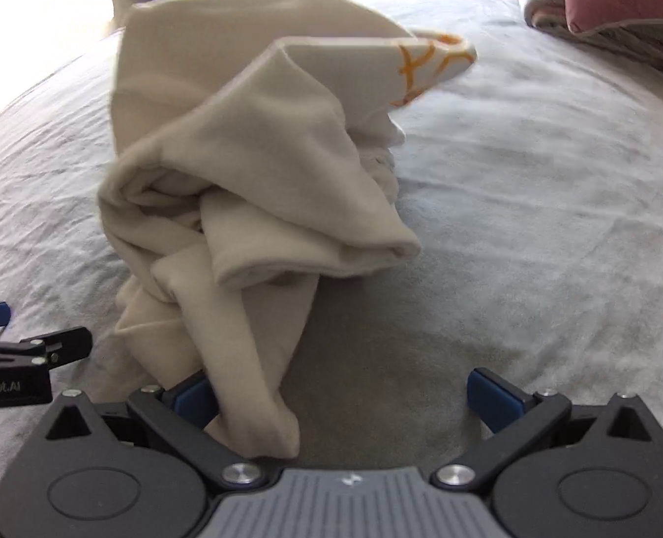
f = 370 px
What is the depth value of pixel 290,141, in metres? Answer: 0.122
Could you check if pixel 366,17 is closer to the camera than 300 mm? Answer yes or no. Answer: Yes.
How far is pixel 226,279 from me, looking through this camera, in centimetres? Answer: 12.9
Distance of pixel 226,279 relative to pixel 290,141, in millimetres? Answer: 54
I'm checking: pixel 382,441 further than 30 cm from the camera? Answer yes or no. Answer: No.
